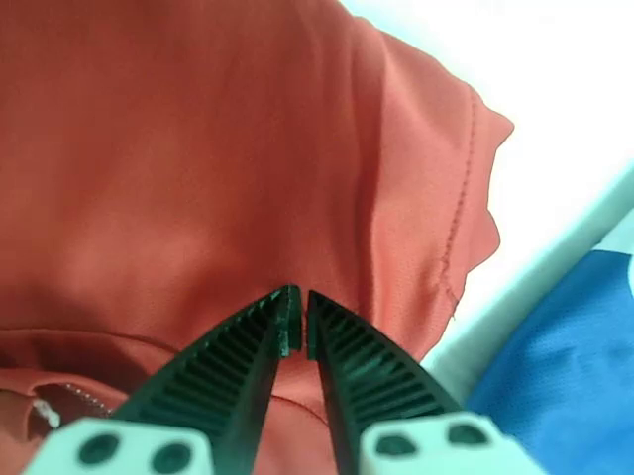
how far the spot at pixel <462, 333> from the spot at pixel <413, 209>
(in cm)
Roughly 5.7 cm.
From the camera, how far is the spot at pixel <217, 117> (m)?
Approximately 0.138 m.
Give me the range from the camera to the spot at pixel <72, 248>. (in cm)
It's 13.7 cm away.
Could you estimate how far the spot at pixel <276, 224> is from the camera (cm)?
It's roughly 14.3 cm from the lens.
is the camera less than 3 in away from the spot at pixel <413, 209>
no
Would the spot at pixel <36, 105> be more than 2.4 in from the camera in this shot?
yes
